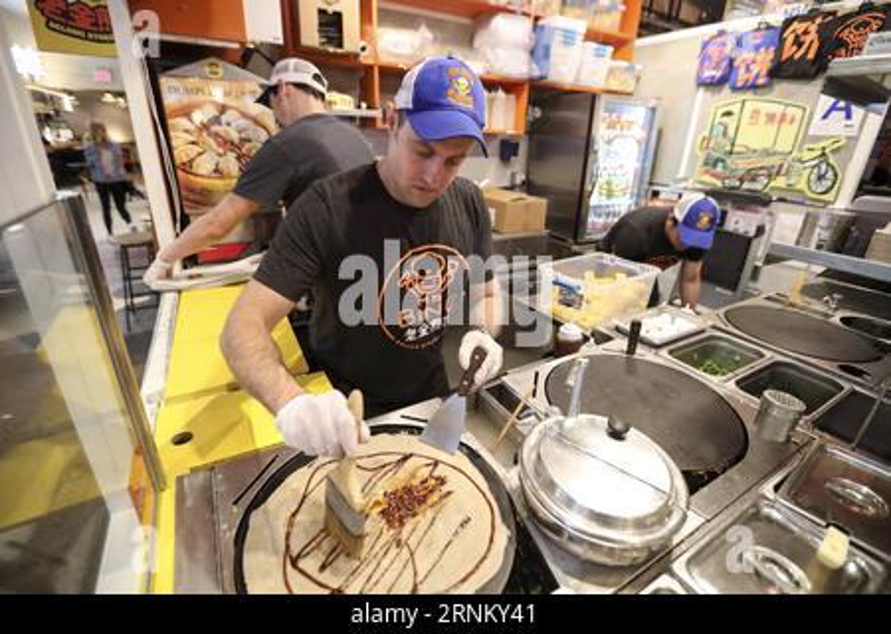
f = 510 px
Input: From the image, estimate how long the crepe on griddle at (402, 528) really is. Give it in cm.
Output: 37.3 centimeters or so.
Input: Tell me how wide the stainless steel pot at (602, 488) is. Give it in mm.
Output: I'd say 251 millimeters.
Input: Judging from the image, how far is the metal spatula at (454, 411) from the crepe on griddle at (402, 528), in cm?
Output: The distance is about 23.2 centimeters.
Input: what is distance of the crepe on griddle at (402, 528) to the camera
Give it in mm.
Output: Somewhere near 760 millimeters.
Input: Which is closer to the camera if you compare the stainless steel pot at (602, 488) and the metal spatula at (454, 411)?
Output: It's the stainless steel pot.
